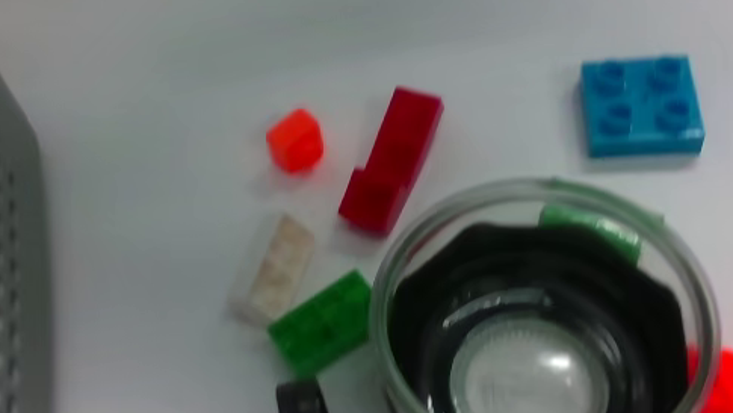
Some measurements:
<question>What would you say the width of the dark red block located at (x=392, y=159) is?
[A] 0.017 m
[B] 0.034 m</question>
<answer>A</answer>
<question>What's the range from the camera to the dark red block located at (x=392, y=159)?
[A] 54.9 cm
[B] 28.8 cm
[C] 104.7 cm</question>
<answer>B</answer>
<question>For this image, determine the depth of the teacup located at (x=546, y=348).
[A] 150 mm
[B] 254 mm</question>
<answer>B</answer>
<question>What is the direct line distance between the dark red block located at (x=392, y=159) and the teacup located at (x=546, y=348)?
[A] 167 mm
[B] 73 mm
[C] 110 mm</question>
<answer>B</answer>
